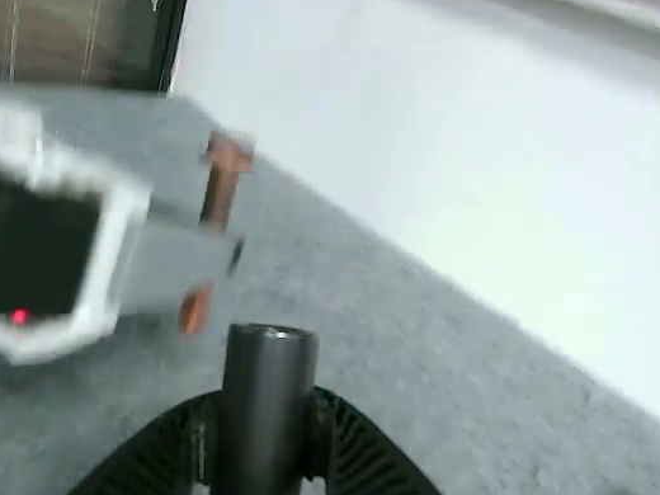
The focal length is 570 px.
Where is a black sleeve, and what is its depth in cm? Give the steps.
Position in the image: (260, 408)
Edges: (217, 414), (307, 425)
Size in pixels = √((307 - 217)² + (425 - 414)²) = 91 px
Actual size ≈ 1.9 cm
Depth = focal length · actual size / size in pixels = 570 · 1.9 / 91 = 11.9 cm
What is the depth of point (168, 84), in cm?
73.3
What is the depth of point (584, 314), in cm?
44.7
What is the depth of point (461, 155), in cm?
48.6
